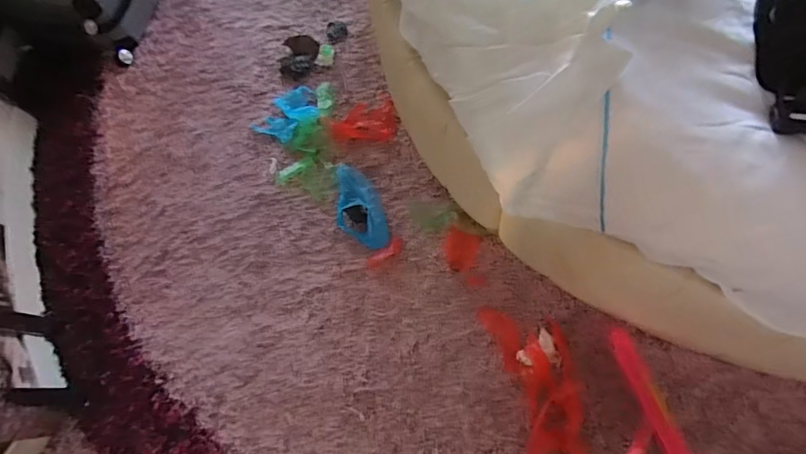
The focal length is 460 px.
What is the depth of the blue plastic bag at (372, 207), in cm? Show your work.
Edges: (346, 164), (369, 249)
True size: about 24.4 cm
Apparent size = sqrt((369 - 346)^2 + (249 - 164)^2) = 88 px
Distance from the camera = focal length * true size / apparent size = 460 * 24.4 / 88 = 127.5 cm
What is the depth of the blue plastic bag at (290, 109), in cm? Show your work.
Edges: (255, 132), (311, 88)
True size: about 21.8 cm
Apparent size = sqrt((311 - 255)^2 + (132 - 88)^2) = 71 px
Distance from the camera = focal length * true size / apparent size = 460 * 21.8 / 71 = 141.2 cm
